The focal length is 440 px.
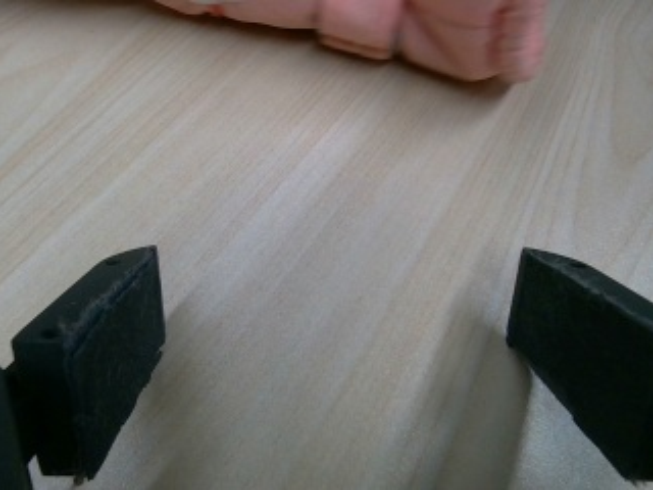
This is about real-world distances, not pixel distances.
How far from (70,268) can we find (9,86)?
0.239ft

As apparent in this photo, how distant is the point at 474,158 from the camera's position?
133 mm

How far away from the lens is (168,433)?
0.09m

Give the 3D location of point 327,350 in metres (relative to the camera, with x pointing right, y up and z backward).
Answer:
(0.000, -0.024, -0.103)

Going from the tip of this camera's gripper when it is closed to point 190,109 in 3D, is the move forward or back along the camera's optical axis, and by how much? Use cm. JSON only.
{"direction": "forward", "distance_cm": 2.1}

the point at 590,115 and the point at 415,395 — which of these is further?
the point at 590,115

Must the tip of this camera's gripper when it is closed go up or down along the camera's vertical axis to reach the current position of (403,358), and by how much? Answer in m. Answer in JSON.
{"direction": "down", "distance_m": 0.019}

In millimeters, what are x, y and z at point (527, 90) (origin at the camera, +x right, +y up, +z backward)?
(65, 50, -147)

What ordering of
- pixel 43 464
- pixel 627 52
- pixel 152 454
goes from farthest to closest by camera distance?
pixel 627 52
pixel 152 454
pixel 43 464

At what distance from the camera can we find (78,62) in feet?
0.46

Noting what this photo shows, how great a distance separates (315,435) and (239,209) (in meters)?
0.06

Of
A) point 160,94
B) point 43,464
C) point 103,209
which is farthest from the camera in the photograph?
point 160,94

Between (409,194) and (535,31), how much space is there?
0.197 ft

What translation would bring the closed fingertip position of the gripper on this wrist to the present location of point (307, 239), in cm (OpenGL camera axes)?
(-0.7, 0.9, -0.2)

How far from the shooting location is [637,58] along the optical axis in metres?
0.16

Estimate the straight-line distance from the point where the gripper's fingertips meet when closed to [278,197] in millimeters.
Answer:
27

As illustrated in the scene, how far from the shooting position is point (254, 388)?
9.8cm

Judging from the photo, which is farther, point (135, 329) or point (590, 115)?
point (590, 115)

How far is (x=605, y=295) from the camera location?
0.230 ft

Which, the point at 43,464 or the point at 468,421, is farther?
the point at 468,421

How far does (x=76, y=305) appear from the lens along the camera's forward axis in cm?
6.4

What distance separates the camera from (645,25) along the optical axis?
0.544ft

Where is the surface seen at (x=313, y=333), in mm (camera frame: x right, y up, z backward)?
(-3, -21, -105)

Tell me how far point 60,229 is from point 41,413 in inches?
2.72

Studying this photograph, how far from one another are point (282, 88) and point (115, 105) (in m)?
0.05

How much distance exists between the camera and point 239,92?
13.9 cm
